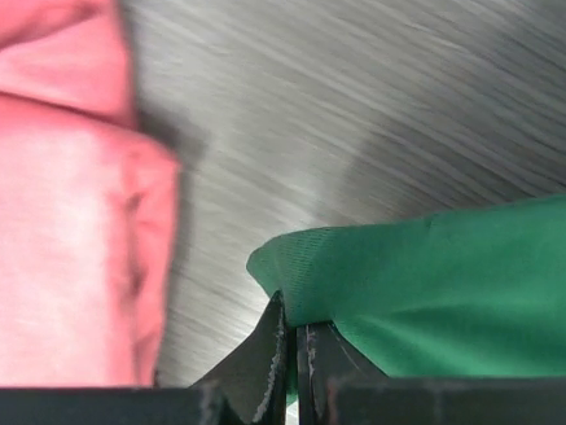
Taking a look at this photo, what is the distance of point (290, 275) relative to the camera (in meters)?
0.137

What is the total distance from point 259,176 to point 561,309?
12.9 cm

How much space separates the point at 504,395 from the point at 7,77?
8.10 inches

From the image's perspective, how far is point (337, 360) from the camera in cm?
9.3

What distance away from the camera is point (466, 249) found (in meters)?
0.176

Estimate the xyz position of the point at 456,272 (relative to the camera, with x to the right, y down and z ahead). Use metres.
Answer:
(0.063, 0.022, 0.179)

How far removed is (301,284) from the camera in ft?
0.447

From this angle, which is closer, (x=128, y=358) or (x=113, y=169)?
(x=113, y=169)

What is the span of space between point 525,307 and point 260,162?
0.386 ft

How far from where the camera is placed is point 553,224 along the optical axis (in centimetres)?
17.3

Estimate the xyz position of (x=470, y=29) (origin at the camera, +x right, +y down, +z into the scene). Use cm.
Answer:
(6.1, -6.0, 16.6)

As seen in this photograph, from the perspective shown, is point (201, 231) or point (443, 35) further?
point (201, 231)

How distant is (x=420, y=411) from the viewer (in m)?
0.032

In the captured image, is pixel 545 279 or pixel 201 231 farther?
pixel 201 231

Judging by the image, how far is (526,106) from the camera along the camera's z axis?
0.173 meters

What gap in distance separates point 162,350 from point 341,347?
0.652 ft

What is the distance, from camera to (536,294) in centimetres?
18.5

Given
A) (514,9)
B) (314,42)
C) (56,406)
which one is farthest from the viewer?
(314,42)

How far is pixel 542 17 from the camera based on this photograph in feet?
0.523

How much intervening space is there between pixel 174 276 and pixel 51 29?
0.386 ft

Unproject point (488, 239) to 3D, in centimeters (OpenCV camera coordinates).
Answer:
(7.3, 0.9, 17.5)

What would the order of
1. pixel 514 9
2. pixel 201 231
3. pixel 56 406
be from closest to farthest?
1. pixel 56 406
2. pixel 514 9
3. pixel 201 231

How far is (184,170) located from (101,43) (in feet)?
0.189
